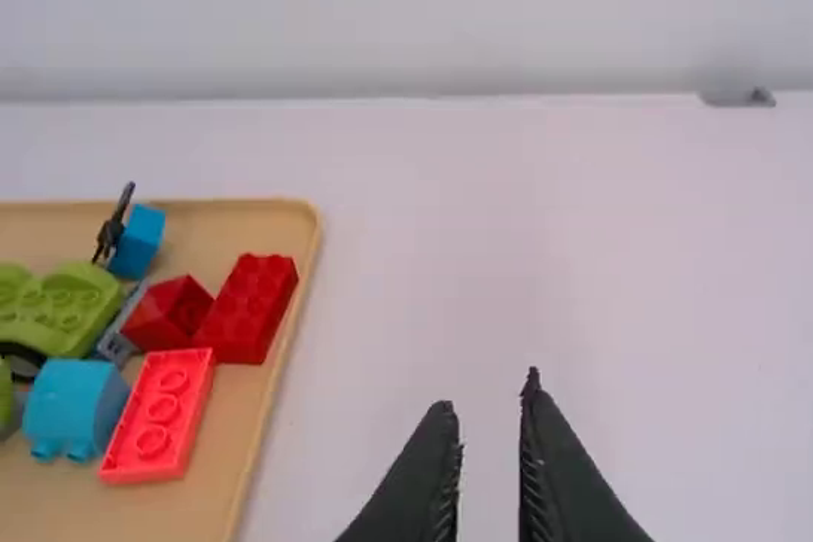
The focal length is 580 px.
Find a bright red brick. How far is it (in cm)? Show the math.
Pixel: (158, 416)
Opposite edges: (138, 483), (180, 351)
Apparent size = sqrt((180 - 138)^2 + (483 - 351)^2) = 139 px
Physical size: about 6.3 cm
Distance = focal length * physical size / apparent size = 580 * 6.3 / 139 = 26.3 cm
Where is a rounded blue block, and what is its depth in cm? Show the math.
Pixel: (66, 410)
Opposite edges: (75, 359), (75, 462)
Apparent size = 462 - 359 = 103 px
Physical size: about 4.4 cm
Distance = focal length * physical size / apparent size = 580 * 4.4 / 103 = 24.8 cm
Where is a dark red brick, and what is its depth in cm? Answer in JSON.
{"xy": [249, 307], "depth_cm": 30.3}
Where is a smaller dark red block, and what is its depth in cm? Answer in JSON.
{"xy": [167, 310], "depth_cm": 29.0}
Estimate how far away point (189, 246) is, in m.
0.371
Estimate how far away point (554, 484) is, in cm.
6.5
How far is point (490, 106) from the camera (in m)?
0.528
